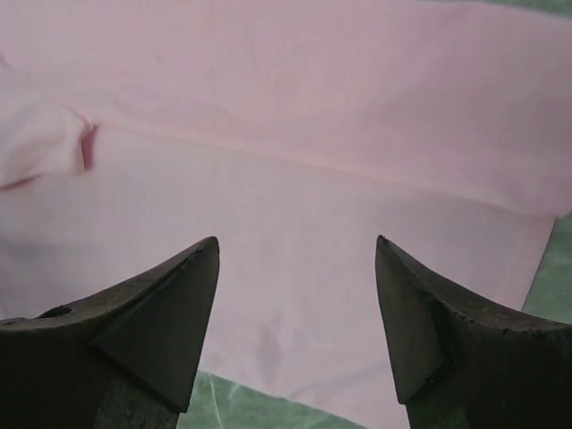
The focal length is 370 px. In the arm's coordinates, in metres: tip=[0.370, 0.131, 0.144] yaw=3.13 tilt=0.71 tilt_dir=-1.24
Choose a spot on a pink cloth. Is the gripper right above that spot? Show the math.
Pink cloth: at (340, 120)
Going straight down, the gripper lands at: (353, 189)
Offset right in the image ≈ -0.011 m
Offset up in the image ≈ 0.050 m
Image right, in the arm's axes = (cos(yaw), sin(yaw)) = (cos(3.13), sin(3.13)) = (-1.000, 0.012)
Image up, in the arm's axes = (-sin(yaw), cos(yaw)) = (-0.012, -1.000)
Move = offset right × image right + offset up × image up = -0.011 × (-1.000, 0.012) + 0.050 × (-0.012, -1.000) = (0.010, -0.050) m
Goal = tip + move = (0.370, 0.131) + (0.010, -0.050) = (0.380, 0.081) m
Distance to move = √(0.010² + (-0.050)²) = 0.051 m
Lined up (within 0.02 m)? 0.051 ≥ 0.02, so no
